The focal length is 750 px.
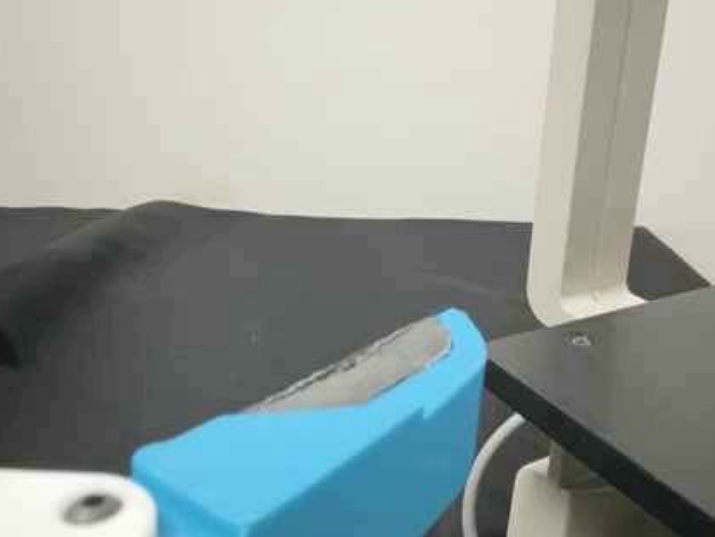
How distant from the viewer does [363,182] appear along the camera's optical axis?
1.177 m

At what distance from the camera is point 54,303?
0.740 m

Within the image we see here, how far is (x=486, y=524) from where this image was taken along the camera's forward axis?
449 millimetres

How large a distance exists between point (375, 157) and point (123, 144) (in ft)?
1.266

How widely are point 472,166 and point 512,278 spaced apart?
30.6 centimetres

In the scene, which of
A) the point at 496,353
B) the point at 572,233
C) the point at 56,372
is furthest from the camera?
the point at 56,372

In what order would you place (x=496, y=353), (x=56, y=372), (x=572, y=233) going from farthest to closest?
1. (x=56, y=372)
2. (x=572, y=233)
3. (x=496, y=353)

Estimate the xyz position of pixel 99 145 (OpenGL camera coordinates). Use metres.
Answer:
(-0.394, 0.188, -1.151)

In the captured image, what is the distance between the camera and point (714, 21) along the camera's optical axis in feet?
3.367

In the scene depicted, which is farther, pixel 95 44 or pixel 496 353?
pixel 95 44

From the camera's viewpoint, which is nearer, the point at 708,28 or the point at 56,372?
the point at 56,372

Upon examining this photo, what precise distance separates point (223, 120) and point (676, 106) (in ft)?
2.185

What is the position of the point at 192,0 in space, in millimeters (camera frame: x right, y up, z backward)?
(-235, 383, -1066)

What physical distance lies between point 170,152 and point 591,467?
1019 mm

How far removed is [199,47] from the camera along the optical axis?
1090mm

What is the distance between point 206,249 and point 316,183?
26.3 cm

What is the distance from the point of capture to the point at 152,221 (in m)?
1.047

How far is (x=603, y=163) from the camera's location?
0.328m

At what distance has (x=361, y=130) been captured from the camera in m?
1.142

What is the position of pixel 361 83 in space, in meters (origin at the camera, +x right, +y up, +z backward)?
(0.006, 0.277, -1.112)

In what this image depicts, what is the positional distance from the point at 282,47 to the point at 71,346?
0.570 metres

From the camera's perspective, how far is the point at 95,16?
1075 millimetres

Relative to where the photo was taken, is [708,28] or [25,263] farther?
[708,28]
